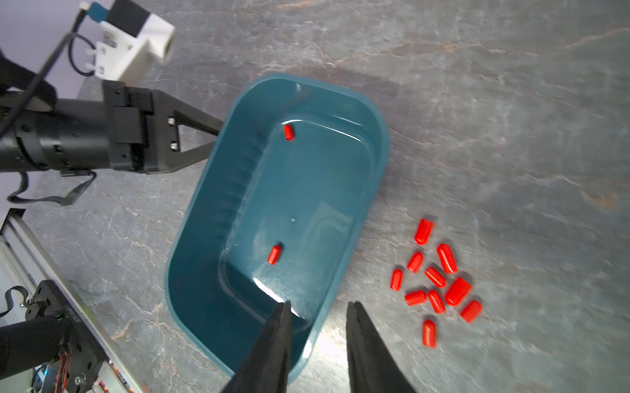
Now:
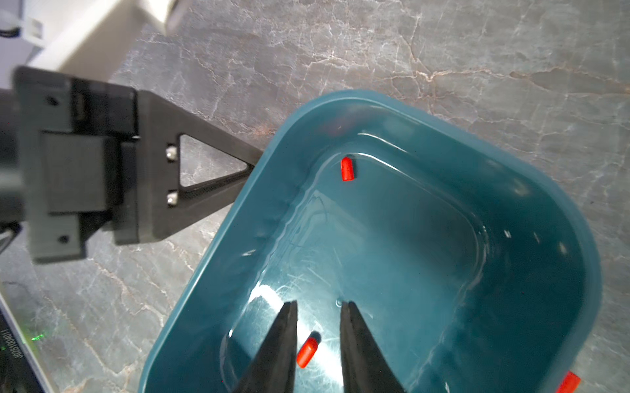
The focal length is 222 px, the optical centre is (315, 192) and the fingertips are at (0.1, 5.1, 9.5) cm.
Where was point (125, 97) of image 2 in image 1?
[146, 93]
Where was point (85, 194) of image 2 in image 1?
[131, 135]
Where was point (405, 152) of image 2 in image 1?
[321, 113]
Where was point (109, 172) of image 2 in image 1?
[142, 126]
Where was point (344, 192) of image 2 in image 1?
[287, 146]
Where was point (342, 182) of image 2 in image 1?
[286, 140]
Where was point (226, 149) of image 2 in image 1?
[202, 121]
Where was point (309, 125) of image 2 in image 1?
[251, 101]
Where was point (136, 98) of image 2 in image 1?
[151, 93]
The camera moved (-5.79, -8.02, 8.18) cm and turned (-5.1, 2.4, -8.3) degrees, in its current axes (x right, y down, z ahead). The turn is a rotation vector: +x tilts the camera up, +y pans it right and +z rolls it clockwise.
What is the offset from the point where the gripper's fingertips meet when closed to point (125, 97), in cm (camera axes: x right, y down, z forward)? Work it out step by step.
In image 1: (146, 93)
Lens distortion: small, but non-square pixels can throw off triangulation
Depth by eye ≈ 9.3 cm
Right of the camera ≈ -8.0 cm
Down from the camera ≈ -3.7 cm
Offset = (right, down, depth) - fingertips = (-8.0, -3.7, 9.3) - (0.1, 5.1, 9.5) = (-8.1, -8.8, -0.2) cm
Between the fingers? no
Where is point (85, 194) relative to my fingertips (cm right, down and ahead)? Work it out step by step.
In image 1: (131, 135)
Lens distortion: small
Without the rotation = (131, 135) rotated by (5.1, -2.4, 8.3) degrees = (121, 82)
Parallax in y = 82 - 194 = -112 px
Pixels from centre = 82 - 192 = -110 px
Depth = (focal length × move down - pixels from centre × move ahead) / parallax = (222 × (-8.02) - (-110) × 8.18) / (-112) = (-1780.44 - (-899.8)) / (-112) = -880.64 / (-112) = 7.9 cm
Right of the camera = (x - centre x) × depth / focal length = (85 - 315) × 7.9 / 222 = -8.2 cm
Down from the camera = (y - centre y) × depth / focal length = (194 - 192) × 7.9 / 222 = 0.1 cm
Offset = (right, down, depth) - fingertips = (-8.2, 0.1, 7.9) - (0.1, 5.1, 9.5) = (-8.3, -5.0, -1.6) cm
Between the fingers? no
